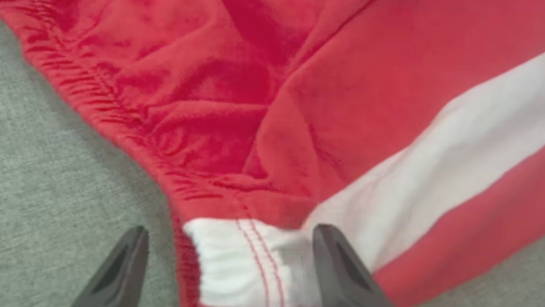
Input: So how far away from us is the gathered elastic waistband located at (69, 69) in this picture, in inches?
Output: 5.2 in
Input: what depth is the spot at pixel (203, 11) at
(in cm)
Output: 14.5 cm
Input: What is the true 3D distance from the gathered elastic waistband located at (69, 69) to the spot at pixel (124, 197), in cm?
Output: 4.8 cm
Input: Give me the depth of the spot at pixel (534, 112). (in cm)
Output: 15.9 cm
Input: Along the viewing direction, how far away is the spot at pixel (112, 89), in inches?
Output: 5.2 in
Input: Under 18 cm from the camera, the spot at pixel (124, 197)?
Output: yes
